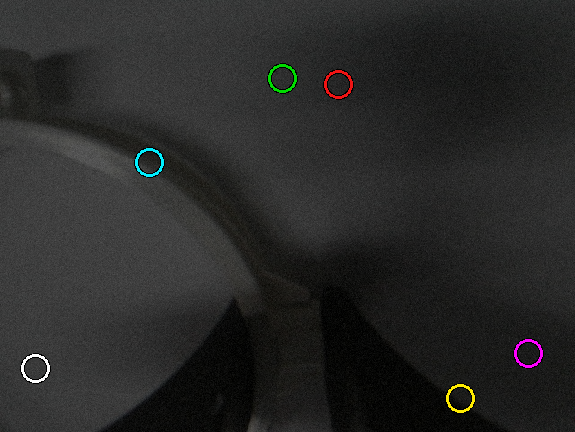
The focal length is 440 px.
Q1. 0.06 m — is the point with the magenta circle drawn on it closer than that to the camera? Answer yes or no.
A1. No.

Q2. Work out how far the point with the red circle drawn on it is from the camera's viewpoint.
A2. 0.111 m, roughly.

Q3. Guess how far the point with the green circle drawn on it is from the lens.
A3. The depth is 0.112 m.

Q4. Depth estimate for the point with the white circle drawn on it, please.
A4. That's 0.136 m.

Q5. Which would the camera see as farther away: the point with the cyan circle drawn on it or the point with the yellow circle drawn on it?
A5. The point with the yellow circle drawn on it is further.

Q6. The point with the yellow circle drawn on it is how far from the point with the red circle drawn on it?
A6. Close to 0.092 m.

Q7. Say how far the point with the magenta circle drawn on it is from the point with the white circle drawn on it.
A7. roughly 0.142 m

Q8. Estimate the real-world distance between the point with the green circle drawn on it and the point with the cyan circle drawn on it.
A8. approx 0.041 m

